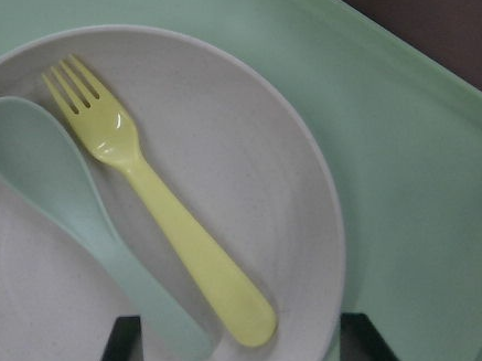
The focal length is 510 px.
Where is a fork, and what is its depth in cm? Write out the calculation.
Location: (95, 115)
Opposite edges: (58, 65), (265, 341)
Span in pixels = √((265 - 58)² + (341 - 65)²) = 345 px
True span ≈ 16.0 cm
Depth = focal length · true span / span in pixels = 510 · 16.0 / 345 = 23.7 cm
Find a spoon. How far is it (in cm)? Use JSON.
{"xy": [27, 146], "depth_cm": 24.1}
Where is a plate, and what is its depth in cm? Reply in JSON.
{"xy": [2, 306], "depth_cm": 24.0}
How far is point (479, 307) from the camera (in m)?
0.251
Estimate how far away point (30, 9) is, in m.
0.254
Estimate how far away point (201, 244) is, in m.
0.239
